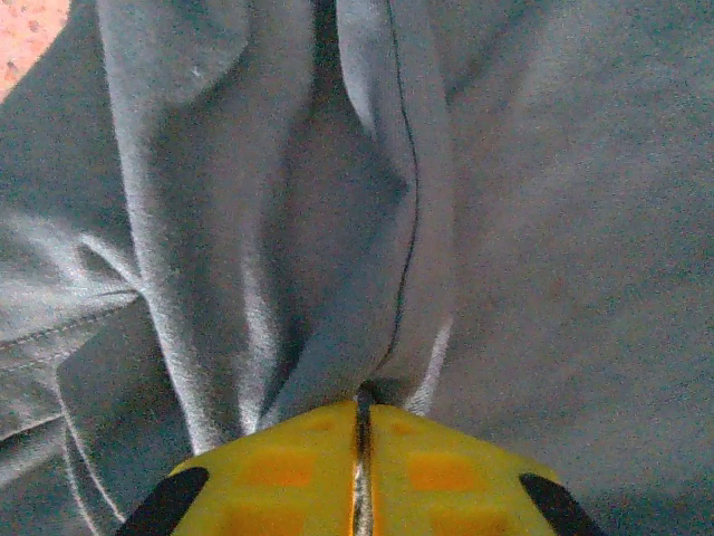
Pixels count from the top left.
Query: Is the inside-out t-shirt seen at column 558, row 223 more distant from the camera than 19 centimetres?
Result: no
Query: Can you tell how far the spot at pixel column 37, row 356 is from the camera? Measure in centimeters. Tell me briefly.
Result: 10.9 centimetres, roughly.
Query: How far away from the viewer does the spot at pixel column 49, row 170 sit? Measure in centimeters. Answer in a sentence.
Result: That's 9.5 centimetres.
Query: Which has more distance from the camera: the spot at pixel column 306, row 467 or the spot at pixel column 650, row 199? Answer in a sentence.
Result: The spot at pixel column 650, row 199 is the more distant one.
